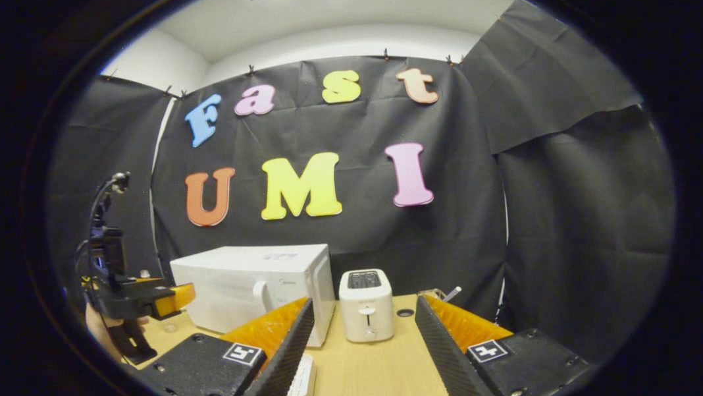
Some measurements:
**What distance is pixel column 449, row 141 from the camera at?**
33.5 in

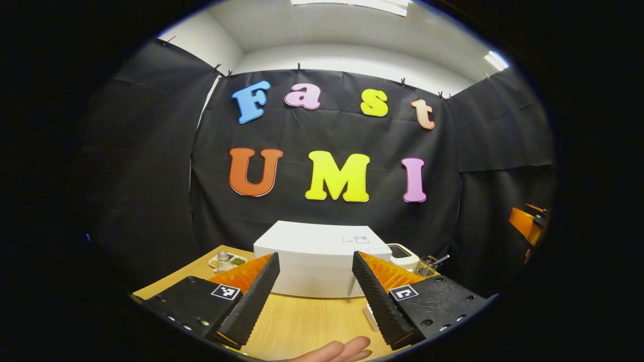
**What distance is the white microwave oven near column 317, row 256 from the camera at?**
14.8 in

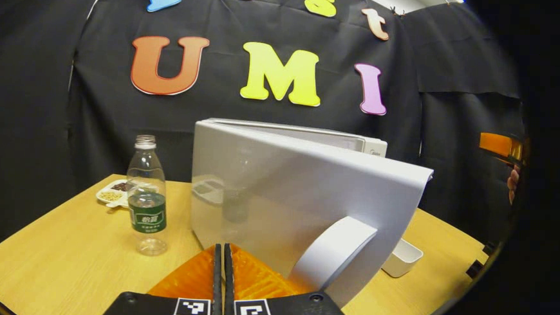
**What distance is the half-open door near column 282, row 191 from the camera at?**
6.4 in

